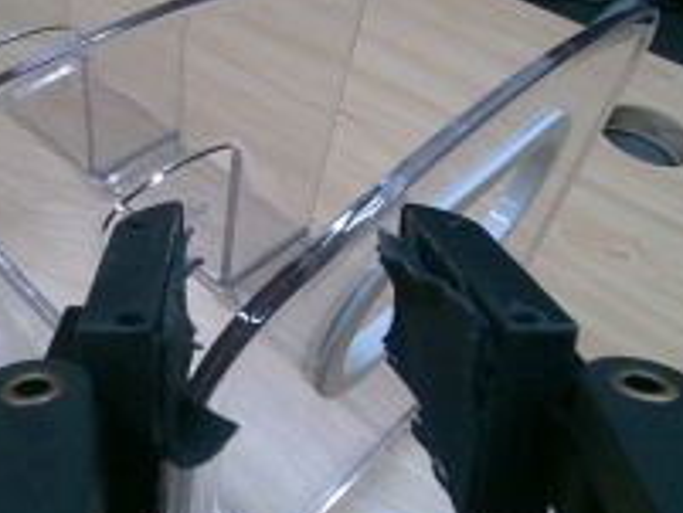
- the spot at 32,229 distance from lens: 26.6 cm
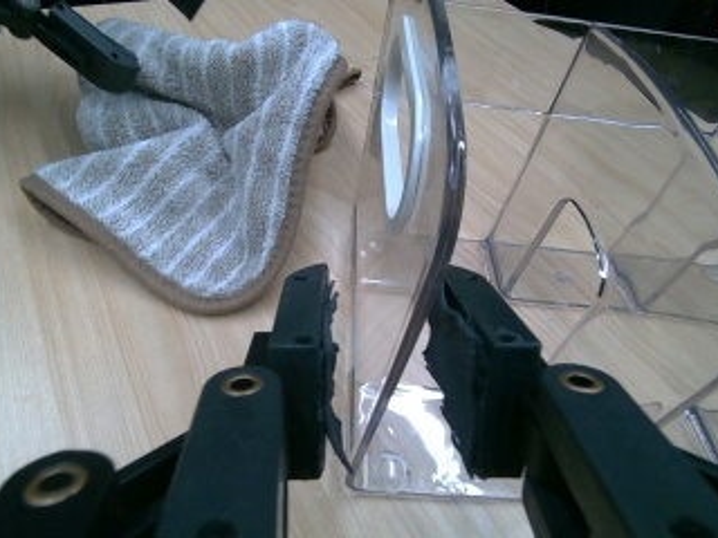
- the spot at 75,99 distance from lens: 32.4 cm
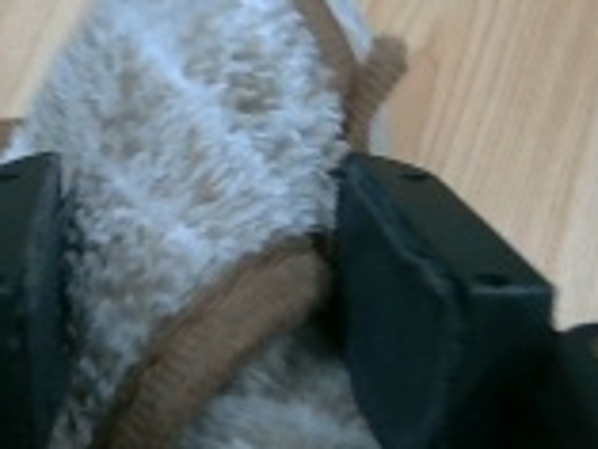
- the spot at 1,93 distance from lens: 17.9 cm
